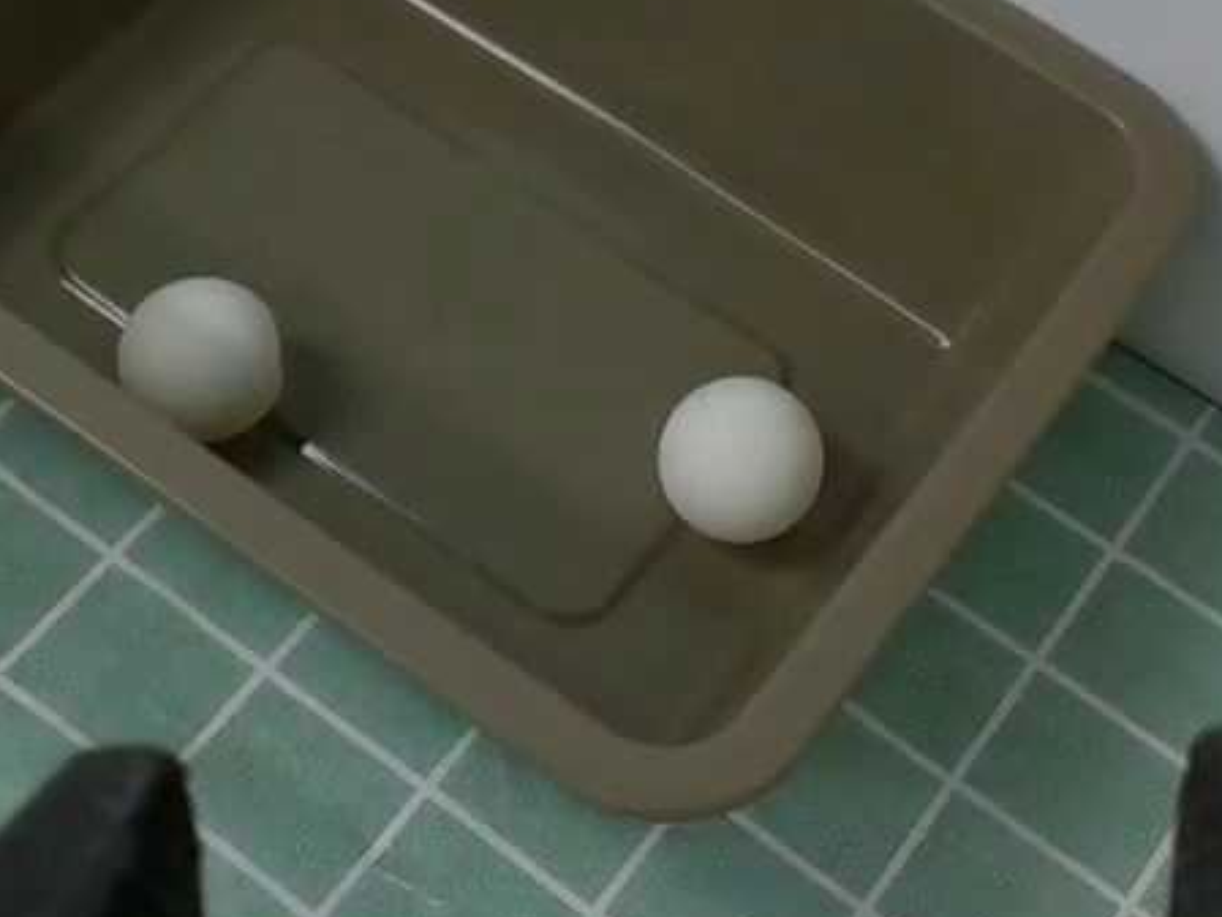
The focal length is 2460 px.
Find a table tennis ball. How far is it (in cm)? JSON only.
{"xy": [744, 444], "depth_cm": 58.4}
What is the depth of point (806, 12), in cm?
61.4
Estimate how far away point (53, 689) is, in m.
0.568
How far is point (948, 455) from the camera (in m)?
0.527
